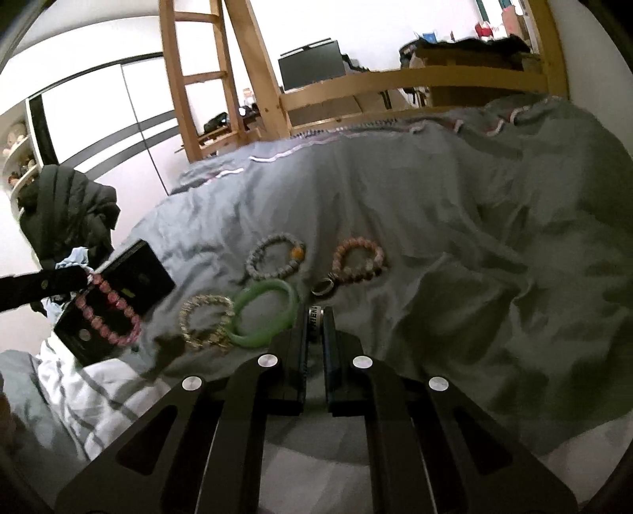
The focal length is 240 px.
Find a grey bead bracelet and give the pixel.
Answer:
[275,257]

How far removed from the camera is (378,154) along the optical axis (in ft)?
1.172

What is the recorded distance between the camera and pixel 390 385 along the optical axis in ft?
0.205

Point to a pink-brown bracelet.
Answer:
[358,259]

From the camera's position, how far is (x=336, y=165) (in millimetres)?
376

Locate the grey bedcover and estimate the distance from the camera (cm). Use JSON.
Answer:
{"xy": [435, 237], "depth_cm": 20.0}

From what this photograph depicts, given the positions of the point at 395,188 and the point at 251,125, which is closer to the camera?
the point at 395,188

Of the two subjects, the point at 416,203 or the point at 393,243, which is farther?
the point at 416,203

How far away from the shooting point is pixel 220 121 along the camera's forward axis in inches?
64.59

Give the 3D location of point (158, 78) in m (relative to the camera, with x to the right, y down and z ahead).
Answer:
(-1.681, -1.889, 1.659)

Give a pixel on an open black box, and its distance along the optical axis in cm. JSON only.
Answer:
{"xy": [130, 277], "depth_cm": 21.8}

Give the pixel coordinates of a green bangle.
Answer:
(265, 312)

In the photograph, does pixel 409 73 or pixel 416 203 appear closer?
pixel 416 203

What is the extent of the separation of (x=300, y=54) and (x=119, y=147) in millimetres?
1751

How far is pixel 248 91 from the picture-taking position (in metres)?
1.879

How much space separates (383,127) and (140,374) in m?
0.600

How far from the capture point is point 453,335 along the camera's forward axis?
0.125m

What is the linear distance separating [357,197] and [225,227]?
179 mm

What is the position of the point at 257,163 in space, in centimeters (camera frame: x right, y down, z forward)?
(-13.6, -21.5, 52.7)

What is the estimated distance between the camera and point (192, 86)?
200.3 cm

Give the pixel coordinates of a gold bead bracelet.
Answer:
[205, 322]

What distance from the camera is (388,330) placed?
0.470ft

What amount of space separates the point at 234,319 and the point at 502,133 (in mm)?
509
